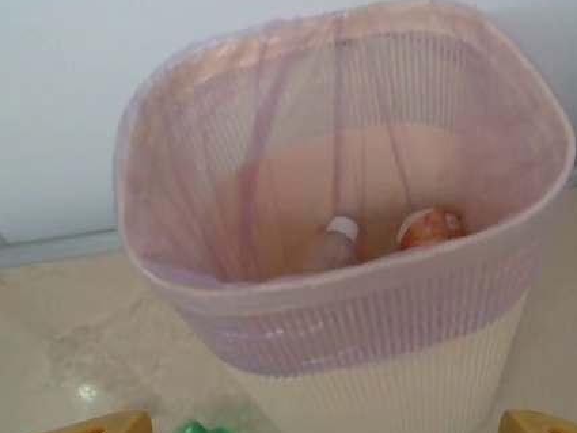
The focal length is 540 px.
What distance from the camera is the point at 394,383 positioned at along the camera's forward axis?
1.094 ft

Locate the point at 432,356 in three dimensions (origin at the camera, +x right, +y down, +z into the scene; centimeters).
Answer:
(8.6, 8.3, 31.0)

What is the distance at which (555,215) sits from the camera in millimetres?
249

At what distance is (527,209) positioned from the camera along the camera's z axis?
0.235 meters

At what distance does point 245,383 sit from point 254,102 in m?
0.221

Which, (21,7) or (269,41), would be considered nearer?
(269,41)

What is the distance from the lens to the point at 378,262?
9.16 inches

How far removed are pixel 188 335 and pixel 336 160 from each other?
0.269 meters

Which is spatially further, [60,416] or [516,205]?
[60,416]

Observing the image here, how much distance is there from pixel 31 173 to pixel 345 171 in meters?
0.501

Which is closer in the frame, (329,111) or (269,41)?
(269,41)

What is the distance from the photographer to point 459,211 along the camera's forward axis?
0.478 meters

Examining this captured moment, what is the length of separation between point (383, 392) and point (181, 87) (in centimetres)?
26.1

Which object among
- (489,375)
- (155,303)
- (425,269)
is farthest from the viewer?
(155,303)

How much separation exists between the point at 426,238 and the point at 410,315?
206 millimetres

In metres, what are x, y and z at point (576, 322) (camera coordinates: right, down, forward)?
(0.285, 0.105, 0.506)

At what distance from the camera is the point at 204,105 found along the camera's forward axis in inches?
16.63

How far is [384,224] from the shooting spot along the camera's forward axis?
0.541 metres

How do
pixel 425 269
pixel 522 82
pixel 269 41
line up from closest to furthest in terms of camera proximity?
pixel 425 269 → pixel 522 82 → pixel 269 41

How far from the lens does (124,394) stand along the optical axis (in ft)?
1.876

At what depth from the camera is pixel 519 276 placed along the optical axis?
0.274m

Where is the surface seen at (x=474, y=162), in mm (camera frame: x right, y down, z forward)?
(147, -43, 416)

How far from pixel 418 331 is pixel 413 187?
245 millimetres
